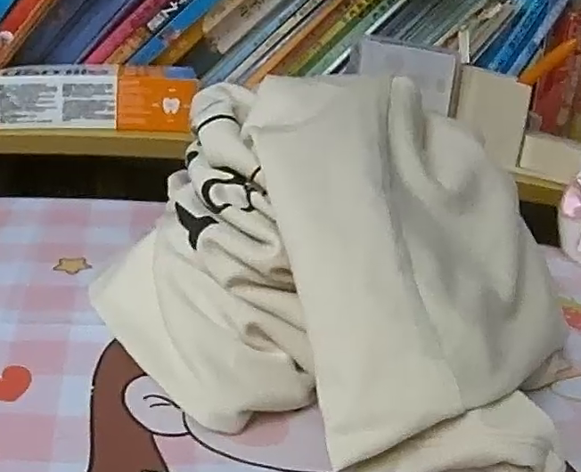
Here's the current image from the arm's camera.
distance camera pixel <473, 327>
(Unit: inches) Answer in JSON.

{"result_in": 9.0}

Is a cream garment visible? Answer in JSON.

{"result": true}

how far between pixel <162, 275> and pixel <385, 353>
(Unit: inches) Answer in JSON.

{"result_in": 3.9}

